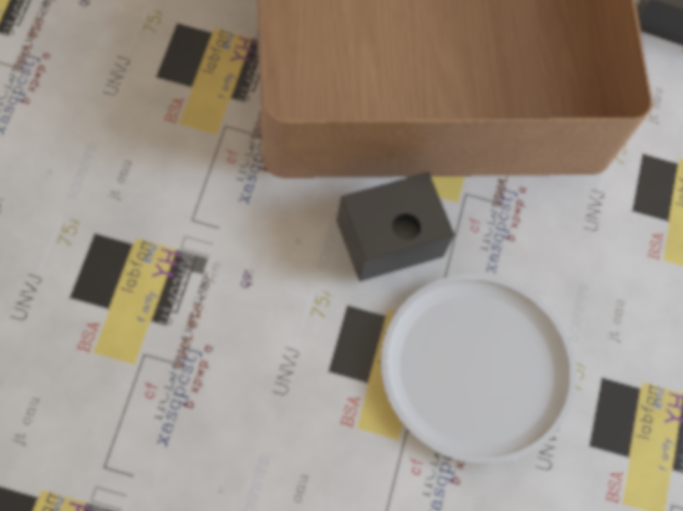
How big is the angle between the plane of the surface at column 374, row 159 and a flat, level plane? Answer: approx. 90°
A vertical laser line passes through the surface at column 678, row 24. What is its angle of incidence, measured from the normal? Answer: approx. 90°
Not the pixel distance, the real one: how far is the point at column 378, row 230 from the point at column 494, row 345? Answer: approx. 12 cm
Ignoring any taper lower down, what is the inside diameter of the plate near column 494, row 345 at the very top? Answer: approx. 13 cm
